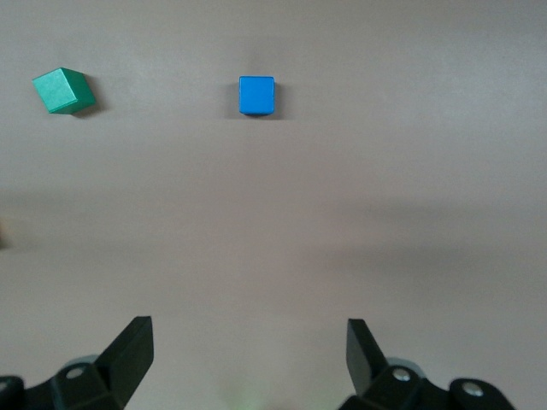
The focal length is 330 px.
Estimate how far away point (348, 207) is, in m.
0.553
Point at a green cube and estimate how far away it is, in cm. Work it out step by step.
Location: (63, 90)
Opposite edges: (42, 101), (85, 81)
Apparent size = sqrt((85 - 42)^2 + (101 - 81)^2) = 47 px
Physical size: about 6.5 cm
Distance from the camera = focal length * physical size / apparent size = 330 * 6.5 / 47 = 45.6 cm
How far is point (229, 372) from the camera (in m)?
0.632
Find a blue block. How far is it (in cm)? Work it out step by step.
Location: (257, 90)
Opposite edges: (256, 76), (256, 114)
Apparent size = 114 - 76 = 38 px
Physical size: about 5.2 cm
Distance from the camera = focal length * physical size / apparent size = 330 * 5.2 / 38 = 45.2 cm
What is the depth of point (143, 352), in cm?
14.0
